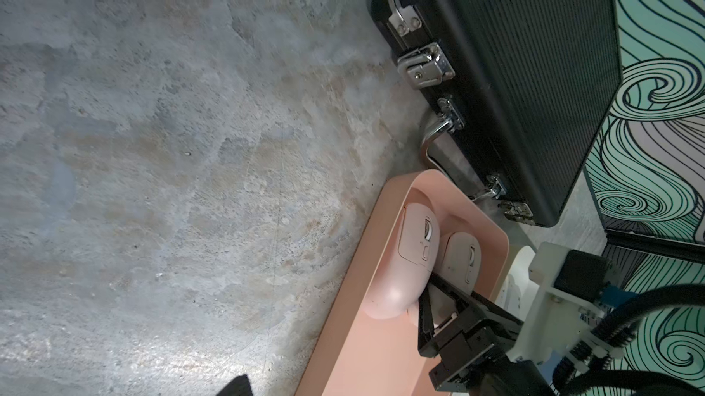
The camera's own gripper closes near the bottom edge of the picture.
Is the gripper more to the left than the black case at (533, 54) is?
Yes.

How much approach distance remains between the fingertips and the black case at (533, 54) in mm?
191

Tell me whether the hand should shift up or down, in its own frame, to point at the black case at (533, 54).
up

